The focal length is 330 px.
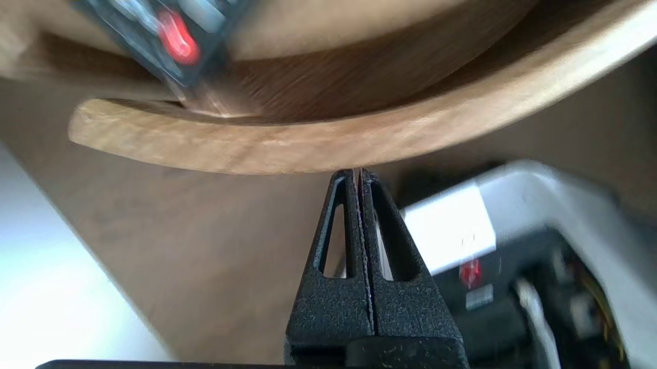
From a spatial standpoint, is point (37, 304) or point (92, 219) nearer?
point (37, 304)

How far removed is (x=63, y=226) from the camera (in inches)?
31.96

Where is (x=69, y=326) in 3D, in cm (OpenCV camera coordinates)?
(-54.8, 29.1, 69.3)

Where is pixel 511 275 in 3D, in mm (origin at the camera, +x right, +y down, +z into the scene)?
(276, 132, 495)

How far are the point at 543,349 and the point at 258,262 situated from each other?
606 mm

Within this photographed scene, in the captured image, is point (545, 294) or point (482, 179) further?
point (545, 294)

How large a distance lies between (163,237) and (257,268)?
24.6cm

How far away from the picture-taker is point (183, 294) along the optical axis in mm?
856

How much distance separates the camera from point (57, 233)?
30.98 inches

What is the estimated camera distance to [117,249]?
83.8 centimetres

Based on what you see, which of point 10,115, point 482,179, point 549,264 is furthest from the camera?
point 10,115

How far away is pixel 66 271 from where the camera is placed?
75.5 cm

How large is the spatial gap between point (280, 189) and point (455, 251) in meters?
0.427

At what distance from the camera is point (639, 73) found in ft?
2.242

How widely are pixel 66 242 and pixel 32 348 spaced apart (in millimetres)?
262

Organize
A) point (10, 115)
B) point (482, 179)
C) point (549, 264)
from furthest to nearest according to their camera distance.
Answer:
point (10, 115)
point (549, 264)
point (482, 179)

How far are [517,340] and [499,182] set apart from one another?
30.5 cm

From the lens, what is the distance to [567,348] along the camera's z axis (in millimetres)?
547

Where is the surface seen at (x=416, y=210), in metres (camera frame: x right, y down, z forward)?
(0.127, 0.032, 0.480)

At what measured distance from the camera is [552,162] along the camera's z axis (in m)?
0.729

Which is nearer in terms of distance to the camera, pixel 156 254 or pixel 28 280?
pixel 28 280

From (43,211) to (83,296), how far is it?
0.749 feet

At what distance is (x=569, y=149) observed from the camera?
71.8 centimetres
